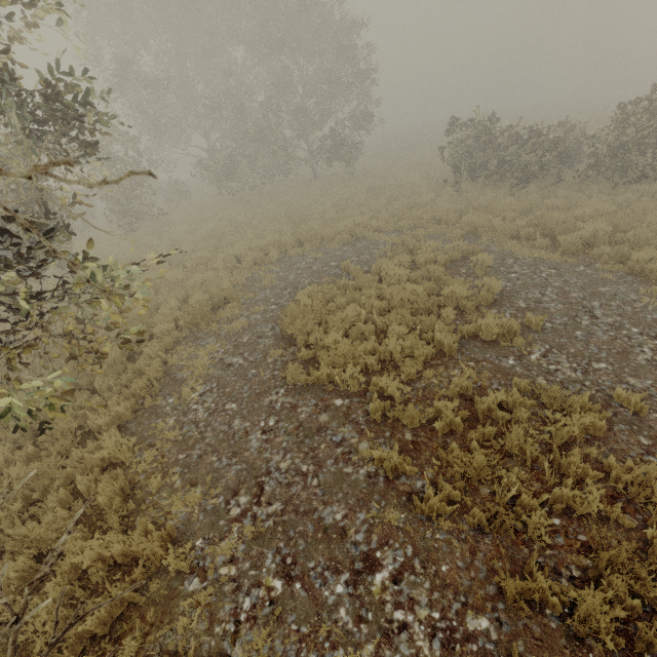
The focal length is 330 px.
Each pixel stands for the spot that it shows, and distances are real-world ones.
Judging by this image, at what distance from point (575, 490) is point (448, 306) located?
495cm

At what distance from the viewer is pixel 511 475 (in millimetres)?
4379

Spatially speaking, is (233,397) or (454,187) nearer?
(233,397)

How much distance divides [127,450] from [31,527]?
156cm

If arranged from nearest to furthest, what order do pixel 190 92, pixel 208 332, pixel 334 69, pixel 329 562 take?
pixel 329 562 → pixel 208 332 → pixel 334 69 → pixel 190 92

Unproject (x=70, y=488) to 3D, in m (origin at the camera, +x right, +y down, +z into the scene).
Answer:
(-4.31, 2.67, 5.49)

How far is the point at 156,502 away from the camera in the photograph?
5.07 meters

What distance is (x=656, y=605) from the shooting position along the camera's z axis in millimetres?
3250

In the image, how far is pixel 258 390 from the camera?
690 centimetres

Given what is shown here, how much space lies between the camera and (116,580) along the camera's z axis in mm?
4230

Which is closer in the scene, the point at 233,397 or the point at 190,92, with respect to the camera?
the point at 233,397

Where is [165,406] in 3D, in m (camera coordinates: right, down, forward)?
(-3.43, 1.63, 6.93)

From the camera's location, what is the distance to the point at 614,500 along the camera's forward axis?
4.16 m

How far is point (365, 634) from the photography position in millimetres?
3438

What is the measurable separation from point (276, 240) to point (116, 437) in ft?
35.8

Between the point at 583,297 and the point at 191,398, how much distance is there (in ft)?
31.1

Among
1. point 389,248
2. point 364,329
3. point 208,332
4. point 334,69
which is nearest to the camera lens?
point 364,329

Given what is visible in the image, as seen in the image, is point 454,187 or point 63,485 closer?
point 63,485

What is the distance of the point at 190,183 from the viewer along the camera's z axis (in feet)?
110

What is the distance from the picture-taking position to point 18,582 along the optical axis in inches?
166

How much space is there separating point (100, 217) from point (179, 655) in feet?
103

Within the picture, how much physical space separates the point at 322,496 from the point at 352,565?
0.97m

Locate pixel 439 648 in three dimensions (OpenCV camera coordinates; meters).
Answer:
(1.11, 3.19, 3.27)
